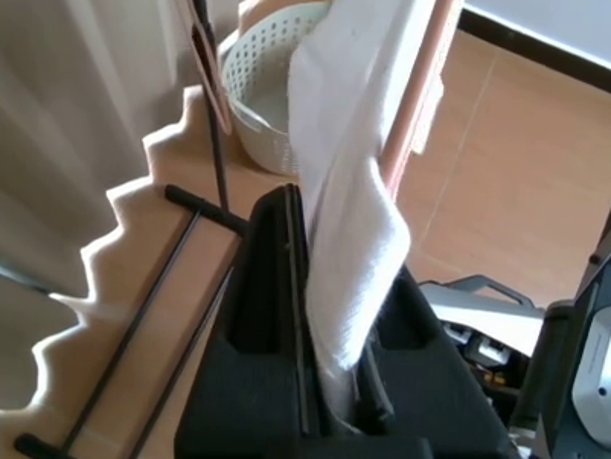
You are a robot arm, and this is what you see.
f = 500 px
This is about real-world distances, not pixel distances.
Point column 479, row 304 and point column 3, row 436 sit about 123 cm from each other.
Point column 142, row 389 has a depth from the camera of 129 cm.
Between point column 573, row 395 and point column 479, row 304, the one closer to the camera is point column 573, row 395.
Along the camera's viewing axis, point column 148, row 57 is 116 cm out.
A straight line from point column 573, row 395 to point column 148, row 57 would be 109 cm long.
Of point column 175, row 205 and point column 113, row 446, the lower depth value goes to point column 113, row 446.
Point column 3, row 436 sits 122 cm from the camera.
